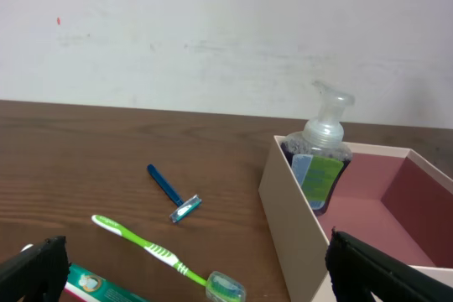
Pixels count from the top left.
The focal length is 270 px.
- Distance the end effector must still advance to draw level with the green-and-white toothbrush seen at (225, 289)? Reply in plain English.
- About 9.1 centimeters, forward only.
- Given the wrist camera frame, should the end effector be moved up or down to point directly at the green-and-white toothbrush seen at (225, 289)? Reply in plain English.
- Down, in its own frame.
- find the forward offset of the blue ribbed handle seen at (167, 188) from the fingertips along the tool axis
Reply in plain English.
- It's 23.9 centimeters.
- Exercise: find the lateral displacement from the fingertips to the blue ribbed handle seen at (167, 188). Reply in plain English.
- I'd say 3.4 centimeters to the left.
- What's the approach distance from the fingertips to the bottle seen at (318, 154)? Reply in plain English.
- Still 20.2 centimeters.
